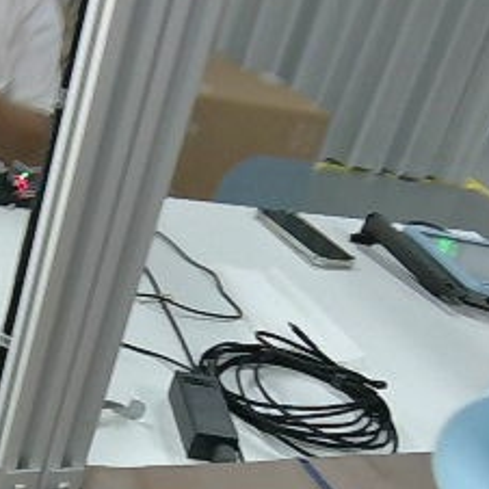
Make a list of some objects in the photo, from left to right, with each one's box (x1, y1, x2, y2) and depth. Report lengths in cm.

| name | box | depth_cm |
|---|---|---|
| black power adapter | [169, 372, 240, 463] | 93.1 |
| coiled black cable | [197, 325, 398, 457] | 106.5 |
| black smartphone | [257, 208, 355, 268] | 148.0 |

